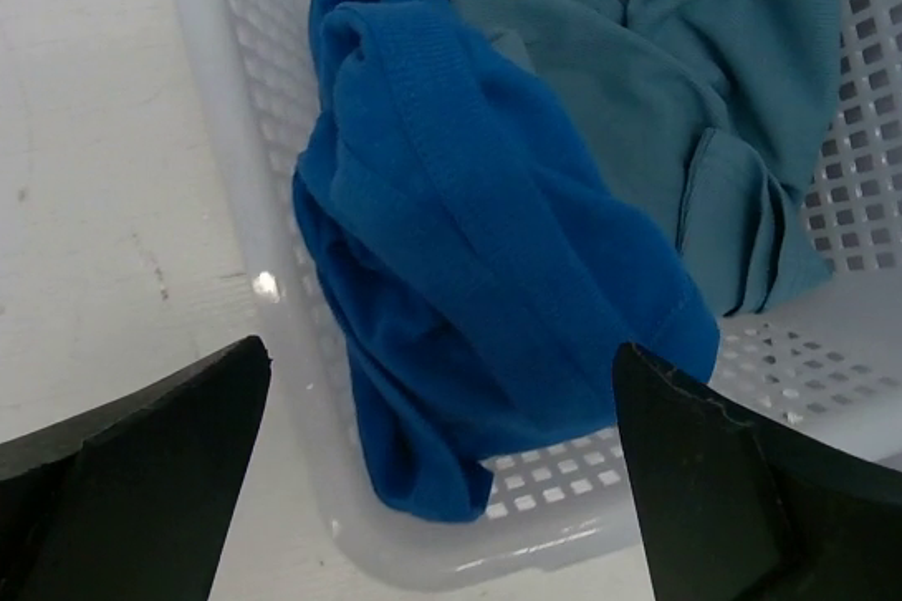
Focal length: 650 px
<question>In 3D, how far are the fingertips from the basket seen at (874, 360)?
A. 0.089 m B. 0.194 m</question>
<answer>B. 0.194 m</answer>
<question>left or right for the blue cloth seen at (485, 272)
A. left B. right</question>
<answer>B. right</answer>
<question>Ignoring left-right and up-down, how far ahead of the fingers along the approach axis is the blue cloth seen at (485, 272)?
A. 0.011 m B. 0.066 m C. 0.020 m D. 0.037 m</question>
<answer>D. 0.037 m</answer>
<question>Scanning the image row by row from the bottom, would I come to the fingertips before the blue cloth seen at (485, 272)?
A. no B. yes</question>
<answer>B. yes</answer>
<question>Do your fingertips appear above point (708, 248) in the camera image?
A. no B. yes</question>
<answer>A. no</answer>
